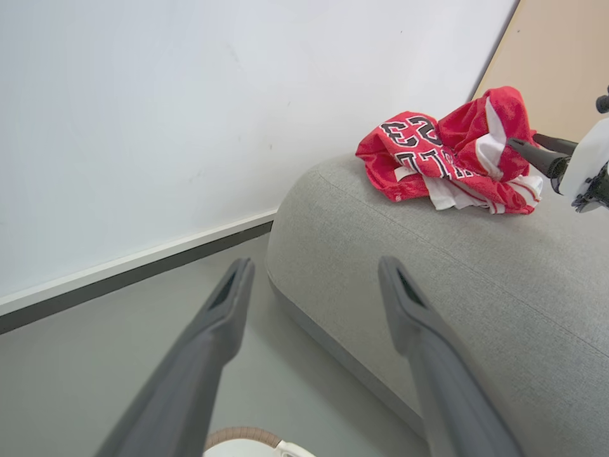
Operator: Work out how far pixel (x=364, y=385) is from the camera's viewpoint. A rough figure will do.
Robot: about 498 millimeters
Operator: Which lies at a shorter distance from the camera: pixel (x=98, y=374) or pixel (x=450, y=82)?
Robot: pixel (x=98, y=374)
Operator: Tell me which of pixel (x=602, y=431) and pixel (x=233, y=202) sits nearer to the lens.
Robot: pixel (x=602, y=431)
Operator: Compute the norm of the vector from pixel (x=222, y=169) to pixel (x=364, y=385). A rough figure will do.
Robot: about 487 millimeters
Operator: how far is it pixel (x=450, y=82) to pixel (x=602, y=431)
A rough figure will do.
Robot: about 1287 millimeters
